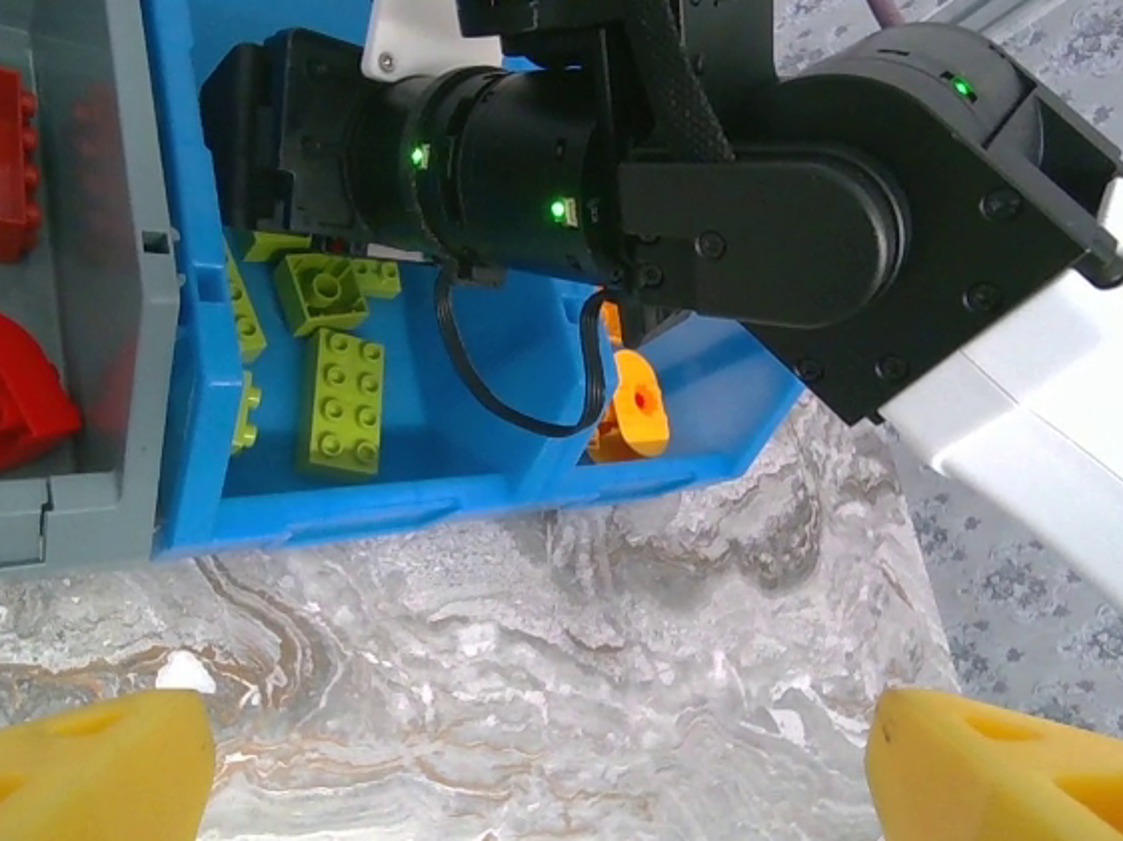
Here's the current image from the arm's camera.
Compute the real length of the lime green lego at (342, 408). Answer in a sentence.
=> It measures roughly 62 mm.
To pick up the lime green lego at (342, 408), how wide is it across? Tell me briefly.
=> Somewhere near 33 mm.
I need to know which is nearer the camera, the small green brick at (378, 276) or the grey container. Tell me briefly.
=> The grey container.
